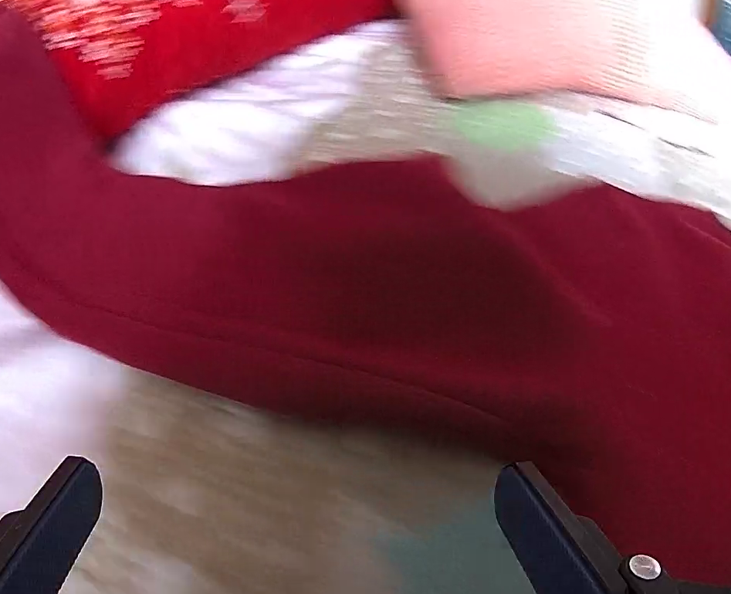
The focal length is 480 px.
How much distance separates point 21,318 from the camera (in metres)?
0.167

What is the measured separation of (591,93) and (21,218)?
15.84 inches

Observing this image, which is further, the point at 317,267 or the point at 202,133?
the point at 202,133

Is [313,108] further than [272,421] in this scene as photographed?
Yes

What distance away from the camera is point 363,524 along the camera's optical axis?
0.390 feet

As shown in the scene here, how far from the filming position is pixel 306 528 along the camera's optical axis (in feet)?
0.381

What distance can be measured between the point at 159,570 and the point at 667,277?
8.90 inches

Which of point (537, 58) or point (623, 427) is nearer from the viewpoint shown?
point (623, 427)

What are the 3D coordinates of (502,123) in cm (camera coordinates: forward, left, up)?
(29.0, -9.2, 11.3)

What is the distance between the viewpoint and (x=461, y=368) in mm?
147

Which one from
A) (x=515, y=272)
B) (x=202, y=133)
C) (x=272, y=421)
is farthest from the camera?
(x=202, y=133)

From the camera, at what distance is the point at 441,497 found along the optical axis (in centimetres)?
12.7

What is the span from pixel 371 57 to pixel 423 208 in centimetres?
22.7

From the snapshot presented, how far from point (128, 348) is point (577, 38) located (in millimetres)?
351

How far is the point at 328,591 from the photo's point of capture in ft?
0.343

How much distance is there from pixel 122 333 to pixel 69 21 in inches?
7.14

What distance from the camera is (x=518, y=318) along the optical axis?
6.33 inches

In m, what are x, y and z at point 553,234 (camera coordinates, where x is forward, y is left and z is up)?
(0.205, -0.086, 0.029)

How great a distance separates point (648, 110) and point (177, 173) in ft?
1.250

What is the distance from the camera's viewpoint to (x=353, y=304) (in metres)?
0.162

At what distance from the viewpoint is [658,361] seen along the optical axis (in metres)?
0.156

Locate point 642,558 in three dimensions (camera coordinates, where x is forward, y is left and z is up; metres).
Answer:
(0.067, -0.053, -0.045)

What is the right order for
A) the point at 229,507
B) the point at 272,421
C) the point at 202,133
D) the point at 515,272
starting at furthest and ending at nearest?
the point at 202,133
the point at 515,272
the point at 272,421
the point at 229,507
